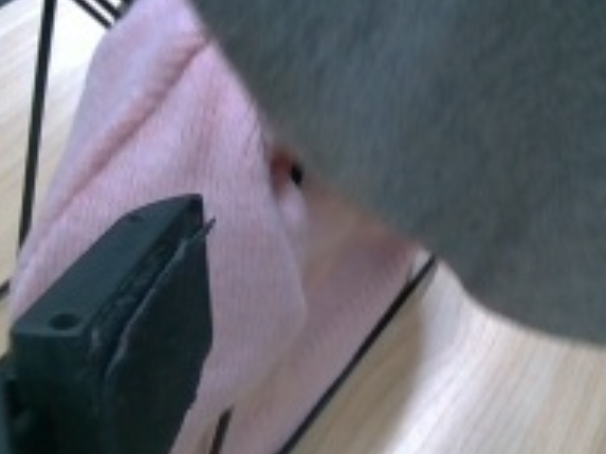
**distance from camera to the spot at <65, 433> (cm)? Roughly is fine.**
The spot at <65, 433> sits about 7 centimetres away.

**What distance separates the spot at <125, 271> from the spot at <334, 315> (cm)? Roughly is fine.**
Roughly 21 centimetres.

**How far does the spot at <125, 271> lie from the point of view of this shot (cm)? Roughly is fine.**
That's 8 centimetres.

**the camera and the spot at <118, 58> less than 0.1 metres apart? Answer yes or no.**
no

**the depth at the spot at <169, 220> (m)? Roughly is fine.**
Looks like 0.09 metres.

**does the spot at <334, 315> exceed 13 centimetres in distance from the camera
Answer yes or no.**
yes

